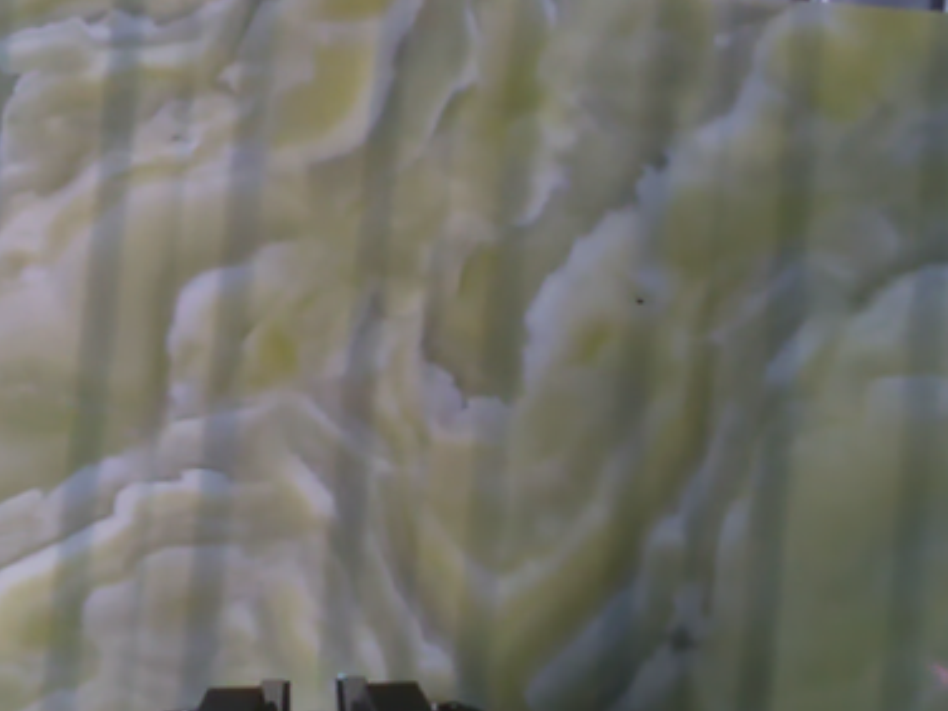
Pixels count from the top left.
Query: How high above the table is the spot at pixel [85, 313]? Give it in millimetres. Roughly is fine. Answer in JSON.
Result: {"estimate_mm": 0}
